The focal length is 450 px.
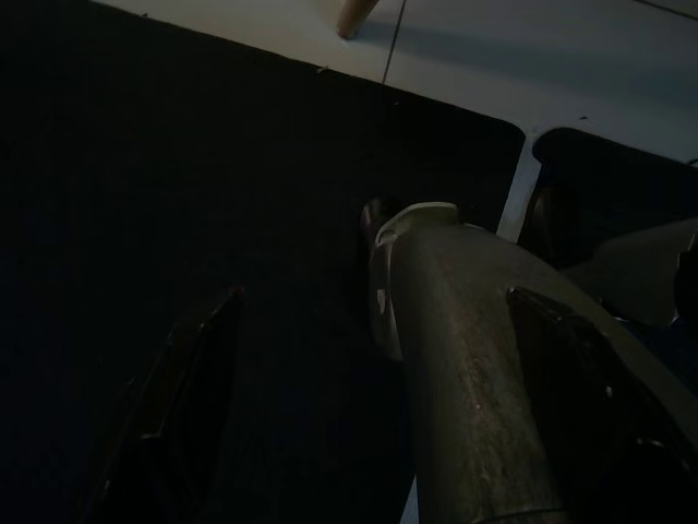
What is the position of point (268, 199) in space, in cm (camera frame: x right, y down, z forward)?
(-11.2, -8.2, 58.9)

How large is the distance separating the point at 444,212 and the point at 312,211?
12.36 inches

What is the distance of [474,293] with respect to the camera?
0.15 metres

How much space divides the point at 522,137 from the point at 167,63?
476 millimetres

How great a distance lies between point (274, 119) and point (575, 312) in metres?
0.54

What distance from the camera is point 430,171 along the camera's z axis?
0.60m

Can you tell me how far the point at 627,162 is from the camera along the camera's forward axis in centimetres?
61.3

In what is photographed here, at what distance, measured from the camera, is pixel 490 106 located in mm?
597

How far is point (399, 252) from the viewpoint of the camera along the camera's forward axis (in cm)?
21.7

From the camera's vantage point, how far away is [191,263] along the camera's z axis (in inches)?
23.17

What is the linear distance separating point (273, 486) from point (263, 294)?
279 mm

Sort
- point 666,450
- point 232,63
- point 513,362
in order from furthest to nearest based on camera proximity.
point 232,63
point 513,362
point 666,450

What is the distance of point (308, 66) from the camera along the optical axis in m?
0.57

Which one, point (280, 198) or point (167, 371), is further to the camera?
point (280, 198)

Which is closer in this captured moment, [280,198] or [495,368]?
[495,368]

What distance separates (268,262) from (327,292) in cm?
8.9

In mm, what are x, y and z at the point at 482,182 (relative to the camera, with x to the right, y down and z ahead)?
(177, -107, 608)

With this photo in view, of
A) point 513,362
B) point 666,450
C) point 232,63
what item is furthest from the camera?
point 232,63

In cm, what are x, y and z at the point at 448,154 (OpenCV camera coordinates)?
(12.9, -14.4, 60.1)

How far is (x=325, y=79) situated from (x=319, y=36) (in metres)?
0.05

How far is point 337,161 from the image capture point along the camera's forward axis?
0.59 meters

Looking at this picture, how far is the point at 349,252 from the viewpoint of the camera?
60.4 centimetres

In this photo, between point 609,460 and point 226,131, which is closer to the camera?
point 609,460
